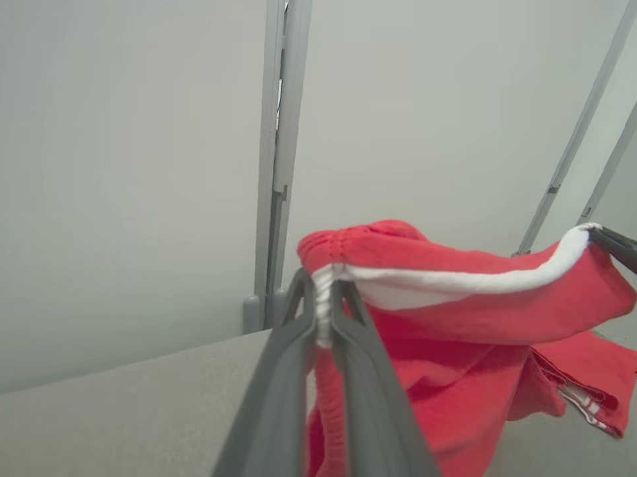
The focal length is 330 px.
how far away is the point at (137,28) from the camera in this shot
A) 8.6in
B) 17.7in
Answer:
B
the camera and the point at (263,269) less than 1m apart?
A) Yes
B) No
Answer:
A
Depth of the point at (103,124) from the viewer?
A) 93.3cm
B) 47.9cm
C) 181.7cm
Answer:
B
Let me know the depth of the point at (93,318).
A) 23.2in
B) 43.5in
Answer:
A
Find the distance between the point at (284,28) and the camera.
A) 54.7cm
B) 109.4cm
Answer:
A
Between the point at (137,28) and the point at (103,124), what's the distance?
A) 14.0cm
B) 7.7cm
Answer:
A
